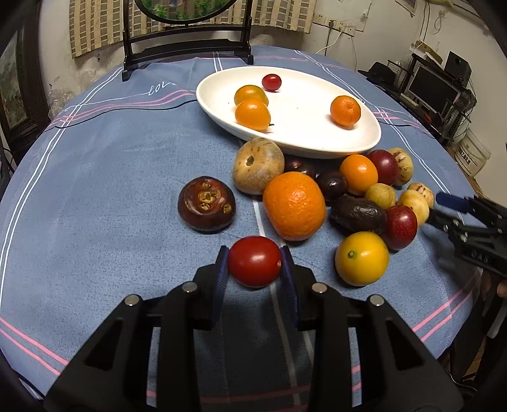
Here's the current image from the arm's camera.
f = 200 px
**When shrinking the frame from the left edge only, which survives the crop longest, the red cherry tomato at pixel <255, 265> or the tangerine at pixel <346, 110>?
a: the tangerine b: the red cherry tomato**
a

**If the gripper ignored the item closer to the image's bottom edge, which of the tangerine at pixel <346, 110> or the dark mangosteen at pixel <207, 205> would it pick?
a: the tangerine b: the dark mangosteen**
a

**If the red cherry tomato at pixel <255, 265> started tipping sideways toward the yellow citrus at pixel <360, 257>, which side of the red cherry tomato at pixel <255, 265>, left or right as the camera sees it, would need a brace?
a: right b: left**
a

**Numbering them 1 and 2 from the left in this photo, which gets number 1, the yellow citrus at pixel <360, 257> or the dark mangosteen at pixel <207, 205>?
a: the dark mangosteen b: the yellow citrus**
a

